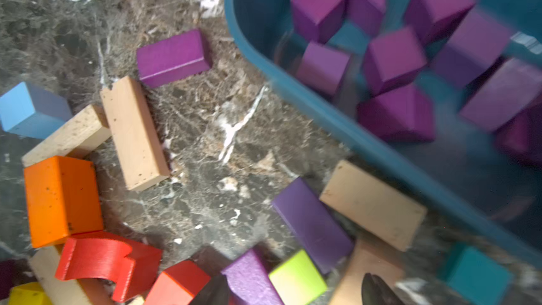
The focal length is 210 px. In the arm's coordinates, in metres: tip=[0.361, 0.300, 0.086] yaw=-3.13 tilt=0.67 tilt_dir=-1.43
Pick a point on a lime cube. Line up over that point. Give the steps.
Lime cube: pixel (296, 281)
Going straight down, the gripper lands at: (300, 262)
Offset right in the image ~ -0.003 m
Offset up in the image ~ -0.012 m
Image right, in the arm's axes = (cos(yaw), sin(yaw)) = (cos(-3.13), sin(-3.13)) = (-1.000, -0.012)
Image up, in the arm's axes = (-sin(yaw), cos(yaw)) = (0.012, -1.000)
Move = offset right * image right + offset up * image up = -0.003 * (-1.000, -0.012) + (-0.012) * (0.012, -1.000) = (0.003, 0.012) m
New position = tip + move = (0.361, 0.300) + (0.003, 0.012) = (0.364, 0.312) m
Length of the move = sqrt(0.003**2 + 0.012**2) = 0.012 m
Lined up before moving (within 0.02 m)? 0.012 < 0.02, so yes
